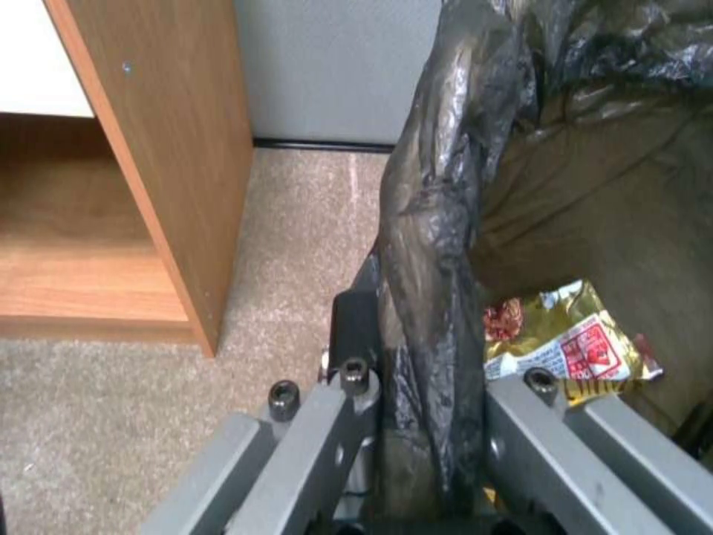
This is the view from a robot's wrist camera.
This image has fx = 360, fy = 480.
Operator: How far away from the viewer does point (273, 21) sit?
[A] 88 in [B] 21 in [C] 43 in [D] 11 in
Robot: [B]
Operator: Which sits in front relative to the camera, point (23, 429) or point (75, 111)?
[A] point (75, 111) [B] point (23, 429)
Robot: [A]
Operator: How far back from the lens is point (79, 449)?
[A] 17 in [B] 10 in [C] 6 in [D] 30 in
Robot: [A]
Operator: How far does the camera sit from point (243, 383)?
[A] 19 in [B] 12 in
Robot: [A]
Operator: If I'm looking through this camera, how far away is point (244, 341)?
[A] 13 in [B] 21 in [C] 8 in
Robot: [B]
